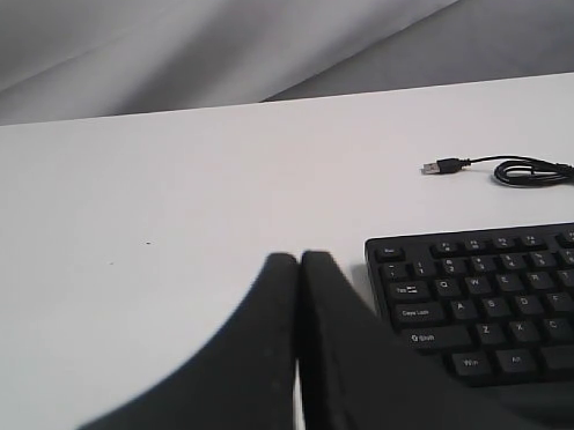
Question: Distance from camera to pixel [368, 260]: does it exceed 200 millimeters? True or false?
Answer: True.

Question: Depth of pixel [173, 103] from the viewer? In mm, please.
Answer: About 783 millimeters.

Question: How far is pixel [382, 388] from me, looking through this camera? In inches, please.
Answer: About 2.7 inches.

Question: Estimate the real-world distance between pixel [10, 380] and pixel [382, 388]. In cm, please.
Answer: About 32.5 centimeters.

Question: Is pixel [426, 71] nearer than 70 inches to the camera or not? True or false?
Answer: True.

